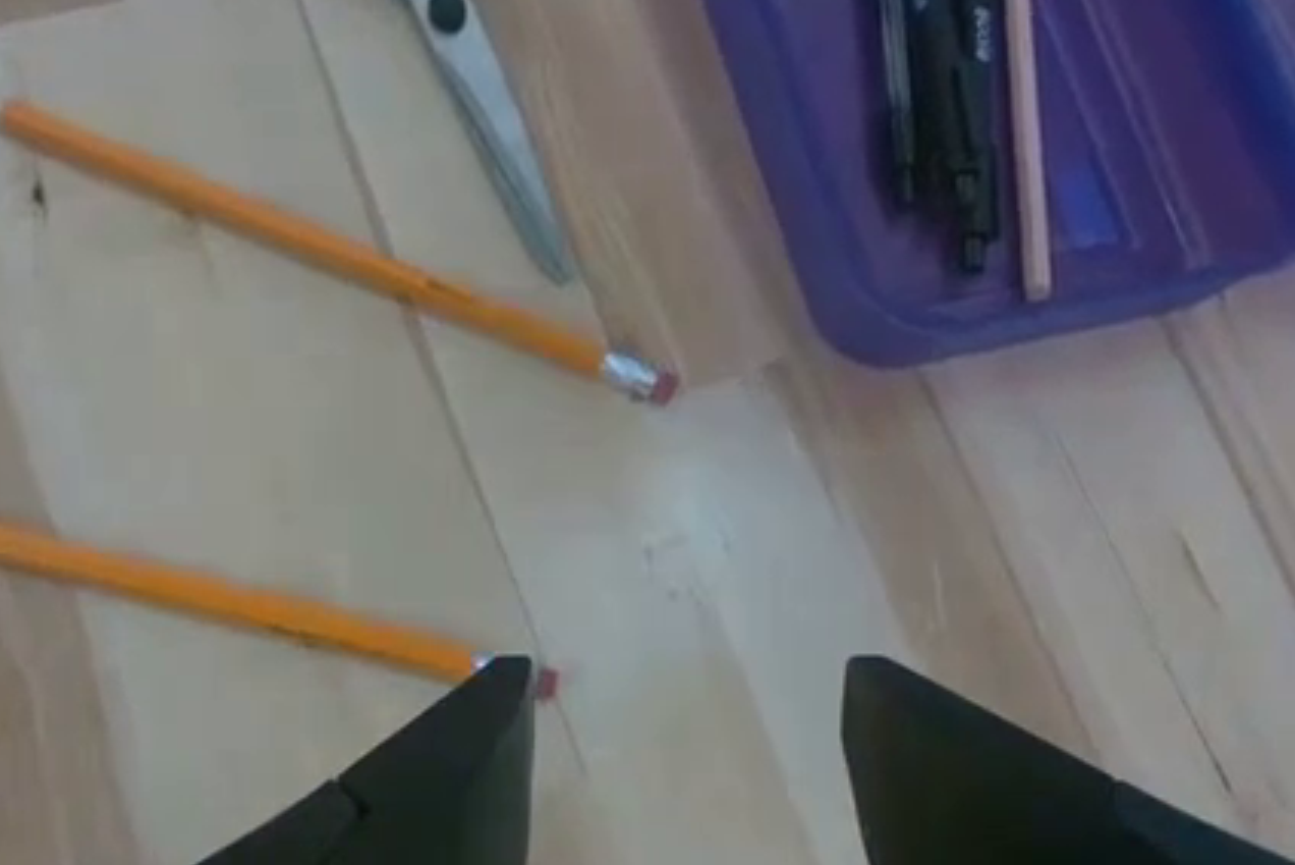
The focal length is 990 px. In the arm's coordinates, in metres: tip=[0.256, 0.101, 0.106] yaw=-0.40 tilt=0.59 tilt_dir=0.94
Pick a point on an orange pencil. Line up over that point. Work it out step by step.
Orange pencil: pixel (47, 132)
Where the gripper would land: (561, 716)
Error right in the picture ≈ -0.128 m
Error up in the picture ≈ 0.139 m
Picture right, in the arm's axes = (cos(yaw), sin(yaw)) = (cos(-0.40), sin(-0.40)) = (0.921, -0.389)
Picture up, in the arm's axes = (-sin(yaw), cos(yaw)) = (0.389, 0.921)
Move = error right × picture right + error up × picture up = -0.128 × (0.921, -0.389) + 0.139 × (0.389, 0.921) = (-0.064, 0.178) m
Target = tip + move = (0.256, 0.101) + (-0.064, 0.178) = (0.192, 0.279) m
Length of the move = √((-0.064)² + 0.178²) = 0.189 m
Lined up before moving (within 0.02 m)? 0.189 ≥ 0.02, so no
